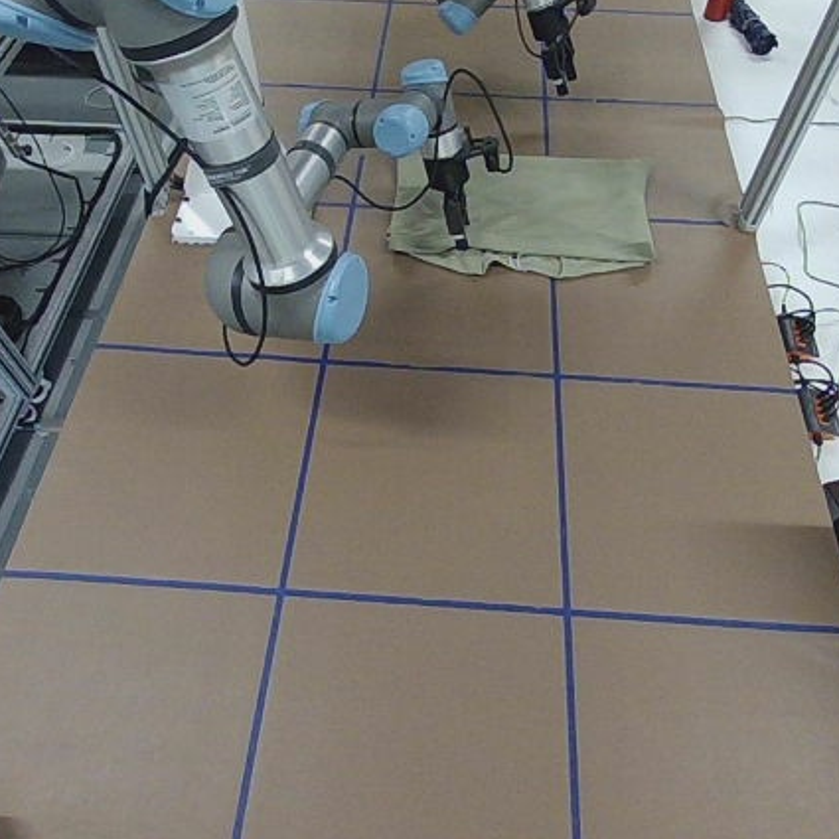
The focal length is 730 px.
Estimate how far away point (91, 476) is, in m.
1.123
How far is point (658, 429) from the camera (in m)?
1.182
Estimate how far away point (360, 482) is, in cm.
112.2
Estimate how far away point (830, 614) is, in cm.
100.4
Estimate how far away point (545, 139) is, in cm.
161.8
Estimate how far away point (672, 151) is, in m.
1.588
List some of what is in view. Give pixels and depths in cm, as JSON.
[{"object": "dark folded umbrella", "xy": [761, 38], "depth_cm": 196.3}, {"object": "orange black connector block", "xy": [798, 328], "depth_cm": 136.5}]
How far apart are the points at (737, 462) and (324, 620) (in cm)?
67.7
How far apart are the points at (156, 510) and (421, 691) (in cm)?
47.3
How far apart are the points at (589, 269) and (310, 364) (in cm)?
55.3
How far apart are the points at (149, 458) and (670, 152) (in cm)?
123.3
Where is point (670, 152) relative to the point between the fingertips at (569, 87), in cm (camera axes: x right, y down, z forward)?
22.5, 12.9, 3.1
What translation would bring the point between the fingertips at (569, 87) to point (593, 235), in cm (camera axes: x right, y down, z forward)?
2.2, 34.1, -12.3
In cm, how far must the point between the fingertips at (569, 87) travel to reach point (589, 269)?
45.2
